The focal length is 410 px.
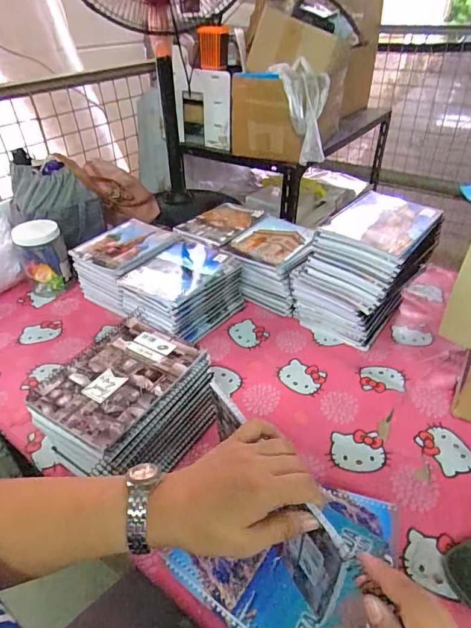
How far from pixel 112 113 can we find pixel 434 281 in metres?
1.034

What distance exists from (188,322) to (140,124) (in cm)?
80.9

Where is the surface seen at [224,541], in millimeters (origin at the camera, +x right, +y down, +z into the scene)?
(-8, 166, 297)

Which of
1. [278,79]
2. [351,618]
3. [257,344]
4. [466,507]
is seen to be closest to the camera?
[351,618]

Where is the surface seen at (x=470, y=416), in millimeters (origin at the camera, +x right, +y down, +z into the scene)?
(361, 157, 628)

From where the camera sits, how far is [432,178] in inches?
68.83

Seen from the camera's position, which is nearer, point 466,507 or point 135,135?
point 466,507

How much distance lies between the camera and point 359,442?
624 millimetres

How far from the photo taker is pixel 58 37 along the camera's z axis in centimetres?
154.3

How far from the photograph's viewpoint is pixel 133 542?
305 millimetres

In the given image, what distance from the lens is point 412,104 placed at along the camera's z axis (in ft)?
5.400

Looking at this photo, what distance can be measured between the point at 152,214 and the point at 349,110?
1071 mm

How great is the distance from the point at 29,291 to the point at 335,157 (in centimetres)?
147.2

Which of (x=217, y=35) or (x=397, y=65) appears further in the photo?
(x=397, y=65)

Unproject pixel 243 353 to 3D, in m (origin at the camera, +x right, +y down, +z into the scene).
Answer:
(0.016, 0.077, 0.792)

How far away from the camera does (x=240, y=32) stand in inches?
49.40

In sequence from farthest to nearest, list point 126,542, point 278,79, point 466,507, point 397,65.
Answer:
point 397,65 > point 278,79 > point 466,507 > point 126,542

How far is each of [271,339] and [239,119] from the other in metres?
0.715

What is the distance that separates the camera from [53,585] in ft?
1.709

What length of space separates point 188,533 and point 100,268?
657 mm

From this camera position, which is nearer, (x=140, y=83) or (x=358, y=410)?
(x=358, y=410)

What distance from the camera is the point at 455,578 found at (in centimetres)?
47.1

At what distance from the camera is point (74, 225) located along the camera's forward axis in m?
1.021
